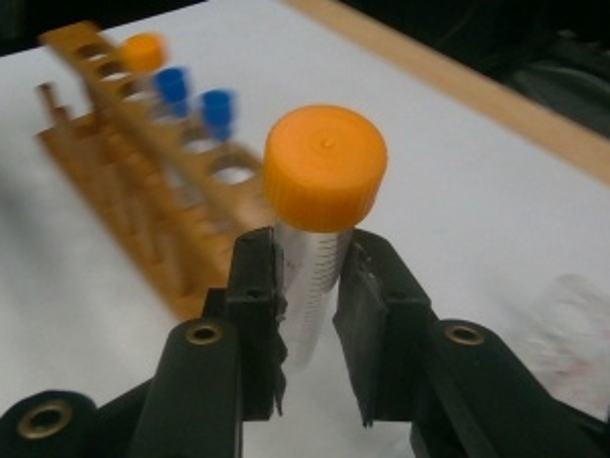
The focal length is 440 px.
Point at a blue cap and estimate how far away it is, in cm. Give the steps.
Location: (215, 98)
Edges: (217, 90), (217, 140)
Span in the image = 140 - 90 = 50 px
Actual span ≈ 2.2 cm
Distance = focal length × actual span / span in the image = 440 × 2.2 / 50 = 19.4 cm
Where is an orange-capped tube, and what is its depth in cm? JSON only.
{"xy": [327, 150], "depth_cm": 6.0}
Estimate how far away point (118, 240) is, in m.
0.28
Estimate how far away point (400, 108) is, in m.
0.41
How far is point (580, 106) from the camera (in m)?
1.53
